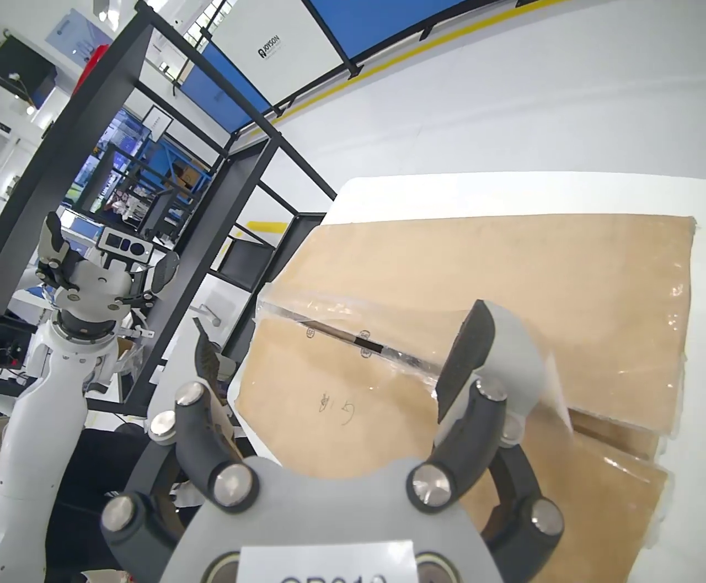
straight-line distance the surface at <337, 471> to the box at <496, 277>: 17 cm.
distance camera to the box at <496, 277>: 17 cm.
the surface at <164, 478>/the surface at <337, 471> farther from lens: The surface at <337, 471>.
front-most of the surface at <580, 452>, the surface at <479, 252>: The surface at <580, 452>.
